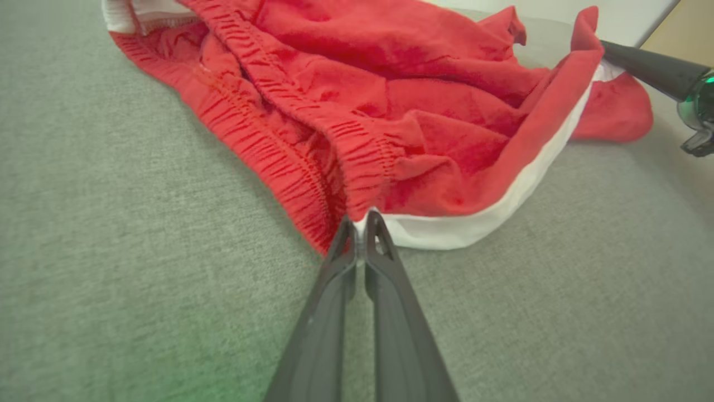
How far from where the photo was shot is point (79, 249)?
3.58 inches

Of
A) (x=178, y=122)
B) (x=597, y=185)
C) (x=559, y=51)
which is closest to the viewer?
(x=178, y=122)

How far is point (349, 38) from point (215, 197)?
0.113 meters

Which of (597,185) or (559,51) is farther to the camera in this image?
(559,51)

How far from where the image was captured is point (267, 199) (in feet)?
0.385

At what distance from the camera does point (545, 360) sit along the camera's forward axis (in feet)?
0.375

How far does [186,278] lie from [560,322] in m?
0.162

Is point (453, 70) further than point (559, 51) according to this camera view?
No

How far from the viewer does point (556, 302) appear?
0.129m

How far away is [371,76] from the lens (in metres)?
0.154

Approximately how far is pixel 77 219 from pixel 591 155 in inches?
11.95

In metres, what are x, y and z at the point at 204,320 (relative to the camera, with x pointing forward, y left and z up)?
(0.090, 0.051, -0.036)

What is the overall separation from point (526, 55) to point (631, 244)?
22.6 centimetres

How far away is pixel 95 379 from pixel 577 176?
0.263 m

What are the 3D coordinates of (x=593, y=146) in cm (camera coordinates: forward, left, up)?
(20.7, -18.8, 5.3)

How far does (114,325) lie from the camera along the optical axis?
0.272ft

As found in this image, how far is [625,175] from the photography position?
19.8 centimetres

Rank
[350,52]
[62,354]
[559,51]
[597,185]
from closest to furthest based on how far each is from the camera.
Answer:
[62,354] → [350,52] → [597,185] → [559,51]

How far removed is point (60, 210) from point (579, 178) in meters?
0.278

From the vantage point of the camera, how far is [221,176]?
4.66 inches

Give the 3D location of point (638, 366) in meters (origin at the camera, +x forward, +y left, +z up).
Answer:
(0.124, -0.139, -0.076)

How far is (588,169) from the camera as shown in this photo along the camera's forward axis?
188 mm

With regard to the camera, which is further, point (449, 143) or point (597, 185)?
point (597, 185)
